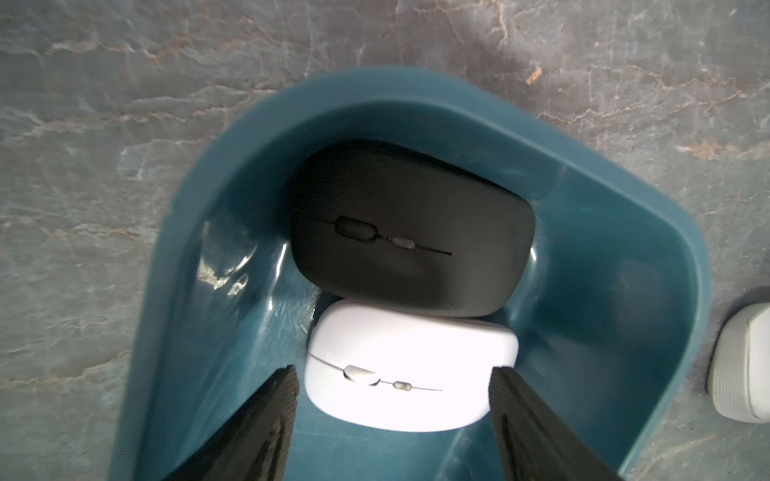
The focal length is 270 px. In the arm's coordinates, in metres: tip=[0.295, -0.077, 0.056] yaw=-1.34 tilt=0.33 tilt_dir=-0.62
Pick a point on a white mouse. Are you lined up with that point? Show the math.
White mouse: at (409, 353)
Spot straight below the gripper: (376, 346)
Offset right in the image ≈ 0.015 m
Offset up in the image ≈ -0.005 m
Image right, in the arm's axes = (cos(yaw), sin(yaw)) = (cos(-1.34), sin(-1.34)) = (0.229, -0.973)
Image up, in the arm's axes = (-sin(yaw), cos(yaw)) = (0.973, 0.229)
Move = offset right × image right + offset up × image up = 0.015 × (0.229, -0.973) + (-0.005) × (0.973, 0.229) = (-0.001, -0.016) m
Goal = tip + move = (0.295, -0.077) + (-0.001, -0.016) = (0.294, -0.093) m
Distance to move = √((-0.001)² + (-0.016)²) = 0.016 m
Lined up (within 0.02 m)? 0.016 < 0.02, so yes
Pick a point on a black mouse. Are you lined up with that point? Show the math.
Black mouse: at (413, 233)
Spot straight below the gripper: (376, 346)
Offset right in the image ≈ 0.016 m
Offset up in the image ≈ 0.047 m
Image right, in the arm's axes = (cos(yaw), sin(yaw)) = (cos(-1.34), sin(-1.34)) = (0.229, -0.973)
Image up, in the arm's axes = (-sin(yaw), cos(yaw)) = (0.973, 0.229)
Move = offset right × image right + offset up × image up = 0.016 × (0.229, -0.973) + 0.047 × (0.973, 0.229) = (0.049, -0.005) m
Goal = tip + move = (0.295, -0.077) + (0.049, -0.005) = (0.344, -0.082) m
Distance to move = √(0.049² + (-0.005)²) = 0.049 m
Lined up (within 0.02 m)? 0.049 ≥ 0.02, so no
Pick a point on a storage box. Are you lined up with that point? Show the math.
Storage box: at (604, 233)
Spot straight below the gripper: (376, 346)
Offset right in the image ≈ 0.086 m
Offset up in the image ≈ 0.047 m
Image right, in the arm's axes = (cos(yaw), sin(yaw)) = (cos(-1.34), sin(-1.34)) = (0.229, -0.973)
Image up, in the arm's axes = (-sin(yaw), cos(yaw)) = (0.973, 0.229)
Move = offset right × image right + offset up × image up = 0.086 × (0.229, -0.973) + 0.047 × (0.973, 0.229) = (0.065, -0.073) m
Goal = tip + move = (0.295, -0.077) + (0.065, -0.073) = (0.360, -0.150) m
Distance to move = √(0.065² + (-0.073)²) = 0.098 m
Lined up (within 0.02 m)? 0.098 ≥ 0.02, so no
